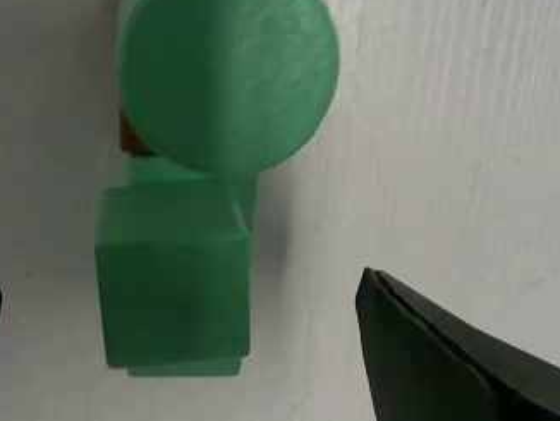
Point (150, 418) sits 21.1 centimetres from the camera.
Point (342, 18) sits 17.7 centimetres from the camera.
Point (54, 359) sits 19.6 centimetres from the camera.
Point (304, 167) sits 19.0 centimetres from the camera.
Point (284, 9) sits 8.5 centimetres from the camera.
